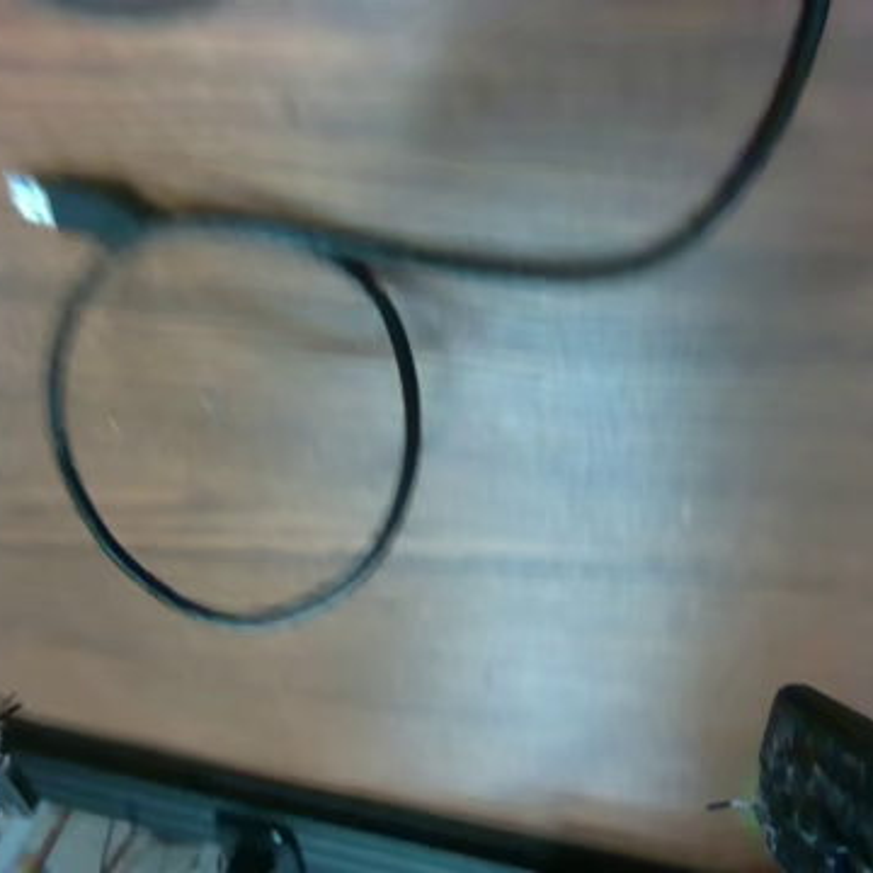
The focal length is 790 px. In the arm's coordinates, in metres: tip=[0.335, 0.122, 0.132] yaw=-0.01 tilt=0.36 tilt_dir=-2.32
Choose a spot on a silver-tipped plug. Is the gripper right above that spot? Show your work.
Silver-tipped plug: at (32, 202)
Going straight down, the gripper lands at: (520, 230)
Error right in the picture ≈ -0.139 m
Error up in the picture ≈ -0.004 m
Picture right, in the arm's axes = (cos(yaw), sin(yaw)) = (cos(-0.01), sin(-0.01)) = (1.000, -0.010)
Picture up, in the arm's axes = (-sin(yaw), cos(yaw)) = (0.010, 1.000)
Move = error right * picture right + error up * picture up = -0.139 * (1.000, -0.010) + (-0.004) * (0.010, 1.000) = (-0.139, -0.003) m
Target = tip + move = (0.335, 0.122) + (-0.139, -0.003) = (0.196, 0.119) m
Length of the move = sqrt((-0.139)^2 + (-0.003)^2) = 0.139 m
Lined up (within 0.02 m)? 0.139 >= 0.02, so no
